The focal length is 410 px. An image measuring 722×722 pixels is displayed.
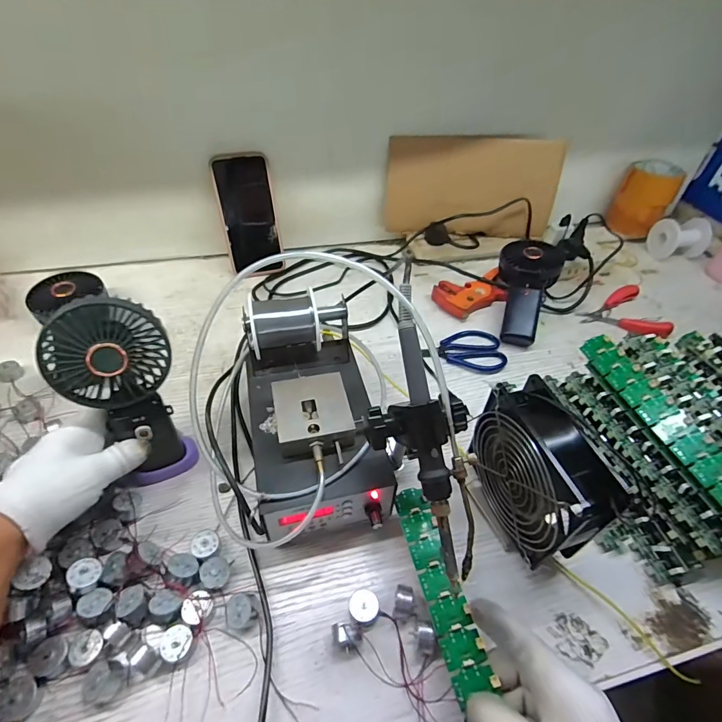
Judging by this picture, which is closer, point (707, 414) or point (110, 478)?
point (110, 478)

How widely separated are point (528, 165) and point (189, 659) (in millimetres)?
714

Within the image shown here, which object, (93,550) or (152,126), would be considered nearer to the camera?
(93,550)

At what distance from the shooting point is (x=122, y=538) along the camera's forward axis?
14.23 inches

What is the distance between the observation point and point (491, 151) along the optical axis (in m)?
0.62

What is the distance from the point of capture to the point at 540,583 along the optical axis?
0.35 meters

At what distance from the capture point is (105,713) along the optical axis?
28.7 centimetres

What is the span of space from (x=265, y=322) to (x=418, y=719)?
0.33m

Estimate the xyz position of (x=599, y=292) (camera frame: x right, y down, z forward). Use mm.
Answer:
(372, -107, 643)

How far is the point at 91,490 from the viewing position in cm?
32.3

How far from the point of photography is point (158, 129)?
58.4 cm

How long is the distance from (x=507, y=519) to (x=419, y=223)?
0.48m

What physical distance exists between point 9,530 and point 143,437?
0.348 feet

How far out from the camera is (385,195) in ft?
2.13

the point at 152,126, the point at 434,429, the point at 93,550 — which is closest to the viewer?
the point at 434,429

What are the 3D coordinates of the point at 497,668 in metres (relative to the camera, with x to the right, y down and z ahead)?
(0.095, 0.214, 0.288)

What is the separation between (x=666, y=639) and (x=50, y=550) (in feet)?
1.65

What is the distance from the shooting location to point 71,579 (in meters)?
0.32

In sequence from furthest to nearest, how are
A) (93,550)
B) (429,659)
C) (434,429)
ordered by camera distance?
(93,550) → (429,659) → (434,429)

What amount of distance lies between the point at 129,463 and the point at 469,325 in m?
0.44

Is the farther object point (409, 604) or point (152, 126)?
point (152, 126)

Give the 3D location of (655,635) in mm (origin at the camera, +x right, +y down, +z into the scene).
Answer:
(236, 221, 332)

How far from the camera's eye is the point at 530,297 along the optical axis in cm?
55.7
